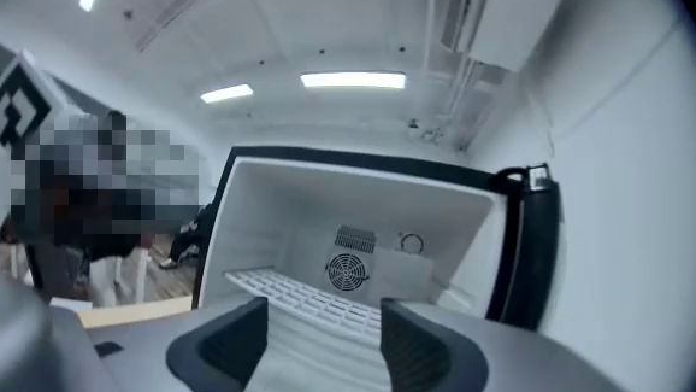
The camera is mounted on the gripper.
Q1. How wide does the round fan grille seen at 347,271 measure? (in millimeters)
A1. The round fan grille seen at 347,271: about 83 mm.

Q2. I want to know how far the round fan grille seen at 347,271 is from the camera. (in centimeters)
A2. Somewhere near 37.4 cm.

